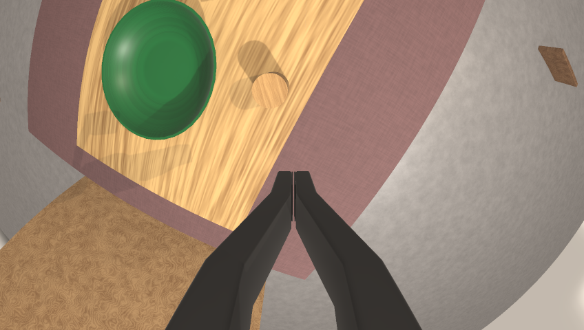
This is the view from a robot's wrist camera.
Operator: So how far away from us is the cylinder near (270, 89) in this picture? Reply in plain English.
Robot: The depth is 0.22 meters.
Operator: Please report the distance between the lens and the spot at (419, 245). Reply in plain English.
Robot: Approximately 1.26 meters.
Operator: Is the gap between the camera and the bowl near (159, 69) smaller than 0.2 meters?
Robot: no
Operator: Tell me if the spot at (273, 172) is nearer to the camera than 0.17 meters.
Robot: no
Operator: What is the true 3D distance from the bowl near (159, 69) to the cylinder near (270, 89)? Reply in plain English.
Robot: Roughly 0.15 meters.
